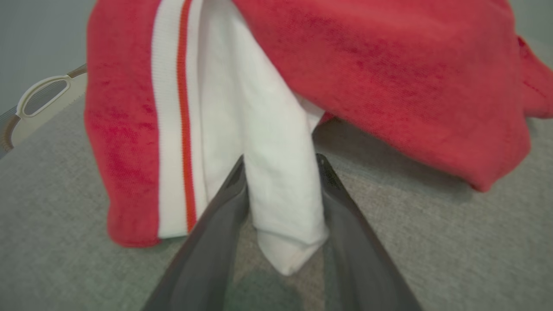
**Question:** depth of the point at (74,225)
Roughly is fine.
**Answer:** 0.09 metres

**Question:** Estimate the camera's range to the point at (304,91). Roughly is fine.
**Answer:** 0.08 metres

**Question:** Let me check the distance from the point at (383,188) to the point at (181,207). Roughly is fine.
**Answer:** 0.09 metres

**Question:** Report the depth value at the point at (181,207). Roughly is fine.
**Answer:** 0.08 metres

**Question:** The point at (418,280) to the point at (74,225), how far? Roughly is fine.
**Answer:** 0.14 metres

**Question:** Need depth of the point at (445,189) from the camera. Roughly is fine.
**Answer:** 0.09 metres

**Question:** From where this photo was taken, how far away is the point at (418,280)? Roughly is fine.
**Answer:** 0.08 metres

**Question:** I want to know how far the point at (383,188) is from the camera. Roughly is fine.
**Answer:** 0.09 metres

